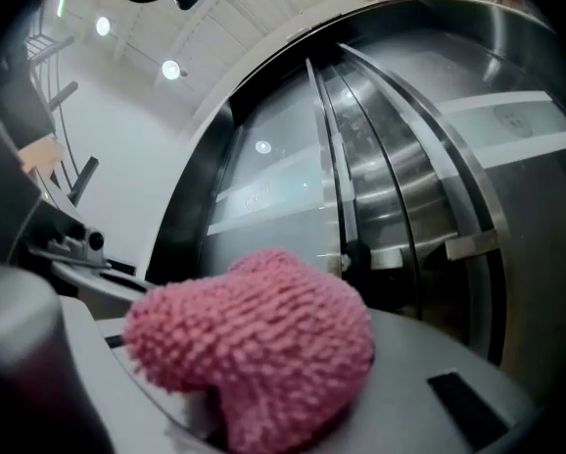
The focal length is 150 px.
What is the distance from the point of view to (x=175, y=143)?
3.128 m

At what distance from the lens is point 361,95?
0.371 meters

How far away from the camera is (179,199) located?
0.719 metres

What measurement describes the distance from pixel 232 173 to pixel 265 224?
48.9cm

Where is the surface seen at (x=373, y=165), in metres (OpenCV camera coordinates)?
(0.210, -0.141, 0.292)

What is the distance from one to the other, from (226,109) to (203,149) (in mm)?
552

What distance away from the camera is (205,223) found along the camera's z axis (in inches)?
30.81

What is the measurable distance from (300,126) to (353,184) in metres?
0.410

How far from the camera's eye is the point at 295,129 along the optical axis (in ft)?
1.839

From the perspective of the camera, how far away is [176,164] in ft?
10.210

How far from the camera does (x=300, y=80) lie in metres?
0.759

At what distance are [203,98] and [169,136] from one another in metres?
1.521

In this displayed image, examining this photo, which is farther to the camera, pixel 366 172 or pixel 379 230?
pixel 366 172

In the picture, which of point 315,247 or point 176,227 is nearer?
point 315,247

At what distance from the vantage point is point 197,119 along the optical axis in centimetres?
342.3

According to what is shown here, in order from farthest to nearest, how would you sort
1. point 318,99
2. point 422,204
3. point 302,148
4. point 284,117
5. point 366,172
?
point 284,117 → point 302,148 → point 318,99 → point 366,172 → point 422,204

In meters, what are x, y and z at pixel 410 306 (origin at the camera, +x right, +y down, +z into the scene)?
(0.204, 0.131, 0.178)
